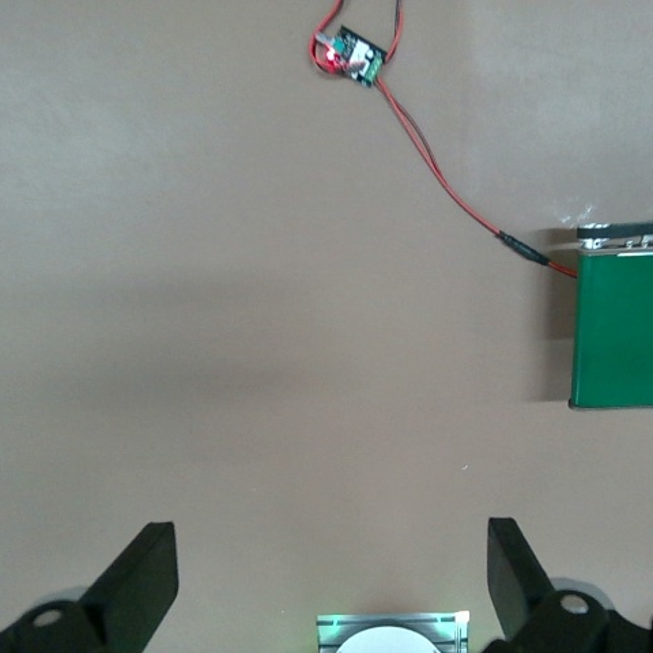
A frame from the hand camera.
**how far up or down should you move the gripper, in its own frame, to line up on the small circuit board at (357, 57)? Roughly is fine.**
The gripper should go 29 centimetres up.

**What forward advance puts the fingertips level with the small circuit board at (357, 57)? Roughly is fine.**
35 centimetres or so.

